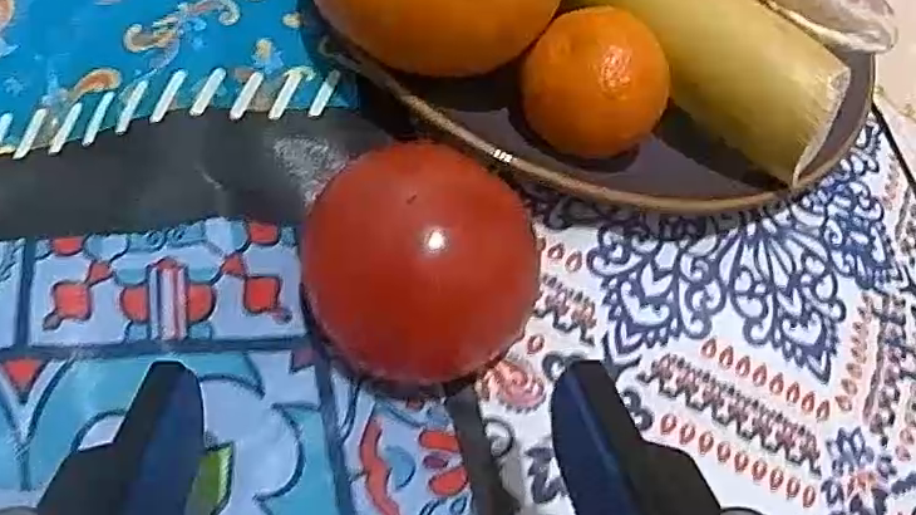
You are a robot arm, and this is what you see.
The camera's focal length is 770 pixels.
**For the red tomato at [417, 248] to end up at the brown plate at [681, 168], does it shift right or left?**
right

**Would a 2 cm gap between the fingers be too small for the red tomato at [417, 248]? Reply YES or NO.**
YES

**To get to the brown plate at [681, 168], what vertical direction in the photo does the red tomato at [417, 248] need to move in?**
up

